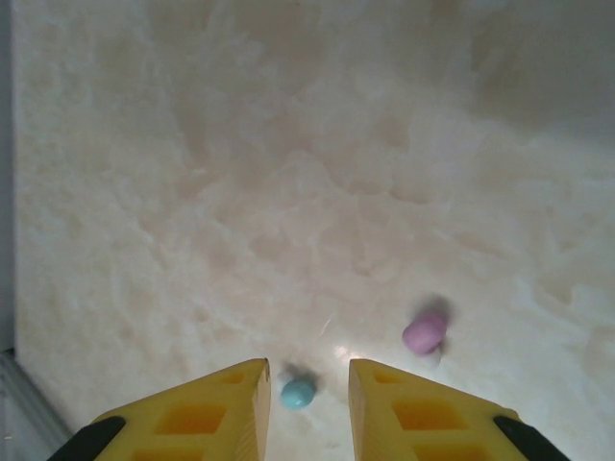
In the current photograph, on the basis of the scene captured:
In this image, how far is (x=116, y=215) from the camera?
0.339 metres

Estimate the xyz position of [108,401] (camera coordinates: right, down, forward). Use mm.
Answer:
(-210, 176, 393)

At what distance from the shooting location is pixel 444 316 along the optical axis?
0.582 feet

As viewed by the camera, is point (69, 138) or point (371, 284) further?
point (69, 138)

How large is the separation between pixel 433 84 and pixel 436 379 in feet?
0.456

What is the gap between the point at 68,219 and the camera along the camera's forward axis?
0.397 meters

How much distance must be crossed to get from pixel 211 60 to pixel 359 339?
0.648ft

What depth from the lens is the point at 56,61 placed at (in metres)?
0.372

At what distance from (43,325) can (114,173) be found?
0.904 feet

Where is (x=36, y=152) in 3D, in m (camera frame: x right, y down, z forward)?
(-0.309, -0.094, 0.425)

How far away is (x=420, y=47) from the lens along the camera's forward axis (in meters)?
0.169

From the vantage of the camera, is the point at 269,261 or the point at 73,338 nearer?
the point at 269,261

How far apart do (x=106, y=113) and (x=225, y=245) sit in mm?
180

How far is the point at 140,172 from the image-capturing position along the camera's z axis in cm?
30.8

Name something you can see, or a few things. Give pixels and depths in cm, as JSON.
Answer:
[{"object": "blue bud", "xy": [297, 391], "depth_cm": 22.3}, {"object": "loose pink bud", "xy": [426, 331], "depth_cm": 17.2}]

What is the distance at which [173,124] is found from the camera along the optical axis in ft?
0.907

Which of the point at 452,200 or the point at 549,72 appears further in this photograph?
the point at 452,200

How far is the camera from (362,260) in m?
0.199
